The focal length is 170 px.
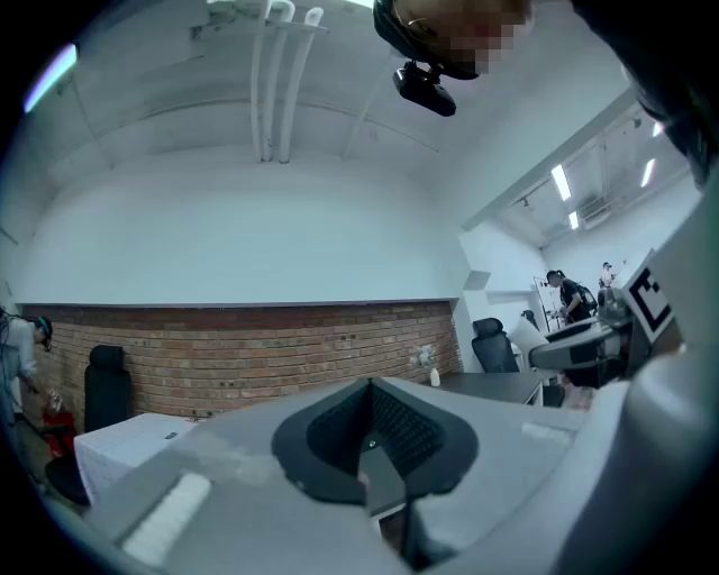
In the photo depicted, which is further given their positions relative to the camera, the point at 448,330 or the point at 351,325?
the point at 448,330

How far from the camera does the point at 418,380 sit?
116.7 cm

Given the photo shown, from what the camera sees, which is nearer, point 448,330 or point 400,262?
point 400,262

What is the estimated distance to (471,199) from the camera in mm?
1358

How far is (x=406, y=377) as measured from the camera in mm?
1140

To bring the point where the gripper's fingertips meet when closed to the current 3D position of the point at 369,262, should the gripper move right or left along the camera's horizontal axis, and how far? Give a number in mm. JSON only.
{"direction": "right", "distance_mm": 43}

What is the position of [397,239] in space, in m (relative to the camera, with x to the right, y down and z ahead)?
(0.299, -0.420, 1.386)

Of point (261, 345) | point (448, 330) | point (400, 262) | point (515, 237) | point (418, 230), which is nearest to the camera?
point (261, 345)

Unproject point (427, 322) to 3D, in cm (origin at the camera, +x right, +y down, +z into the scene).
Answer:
(56.0, 28.8, 137.9)

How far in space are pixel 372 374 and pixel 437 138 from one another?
249.7 cm

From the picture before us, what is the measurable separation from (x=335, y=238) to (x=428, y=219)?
1.13 metres

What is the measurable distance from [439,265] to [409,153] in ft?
4.61

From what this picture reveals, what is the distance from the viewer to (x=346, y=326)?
1.12m

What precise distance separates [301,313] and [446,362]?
1245 millimetres

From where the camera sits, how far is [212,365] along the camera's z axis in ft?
2.43

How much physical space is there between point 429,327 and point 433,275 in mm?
449

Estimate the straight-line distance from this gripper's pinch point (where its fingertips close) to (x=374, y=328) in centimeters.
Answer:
111.1

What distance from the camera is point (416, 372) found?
1186 mm

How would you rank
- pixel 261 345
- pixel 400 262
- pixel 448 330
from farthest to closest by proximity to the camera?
pixel 448 330, pixel 400 262, pixel 261 345

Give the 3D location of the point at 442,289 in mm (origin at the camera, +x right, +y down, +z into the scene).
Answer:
(702, -1, 1403)

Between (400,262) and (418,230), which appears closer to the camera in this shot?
(400,262)

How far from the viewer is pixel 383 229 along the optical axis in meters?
1.37

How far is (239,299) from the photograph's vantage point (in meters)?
0.81

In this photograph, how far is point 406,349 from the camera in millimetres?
1222

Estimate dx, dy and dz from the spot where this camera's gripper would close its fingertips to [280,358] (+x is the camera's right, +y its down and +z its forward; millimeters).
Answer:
(-491, 360, 797)

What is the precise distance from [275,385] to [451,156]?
265.3 cm

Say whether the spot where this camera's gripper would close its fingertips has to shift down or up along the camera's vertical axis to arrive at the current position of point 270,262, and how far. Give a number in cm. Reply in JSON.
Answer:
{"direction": "up", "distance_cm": 21.6}
